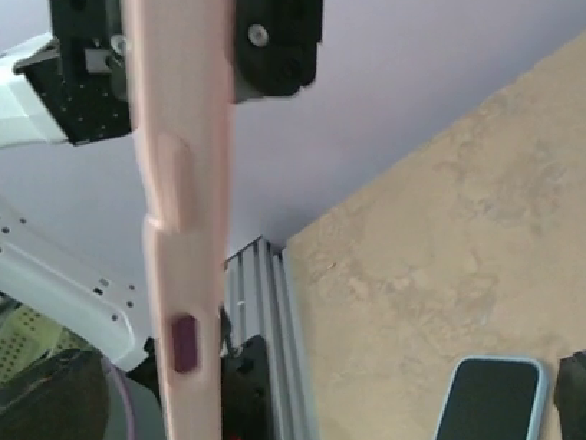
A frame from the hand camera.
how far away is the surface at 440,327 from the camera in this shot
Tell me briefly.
Maybe 520 millimetres.
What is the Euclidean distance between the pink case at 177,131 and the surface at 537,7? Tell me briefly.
They're about 784 millimetres apart.
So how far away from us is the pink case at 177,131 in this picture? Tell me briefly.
The pink case at 177,131 sits about 81 millimetres away.
